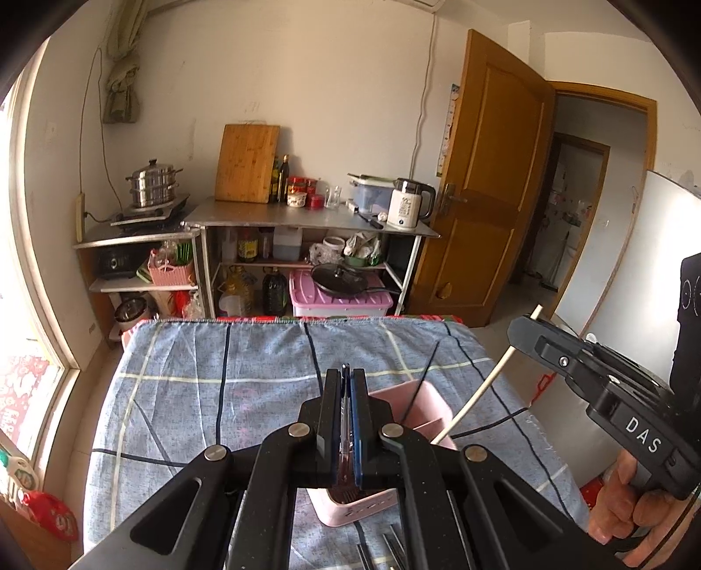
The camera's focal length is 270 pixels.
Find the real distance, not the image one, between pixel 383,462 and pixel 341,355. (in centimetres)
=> 43.2 cm.
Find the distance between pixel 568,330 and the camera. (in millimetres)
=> 2006 mm.
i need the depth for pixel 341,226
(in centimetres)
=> 115.3 cm.
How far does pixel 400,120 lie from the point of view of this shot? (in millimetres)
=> 1294 mm.
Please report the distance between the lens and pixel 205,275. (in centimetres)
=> 111.5 cm.
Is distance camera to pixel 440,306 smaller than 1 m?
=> No.
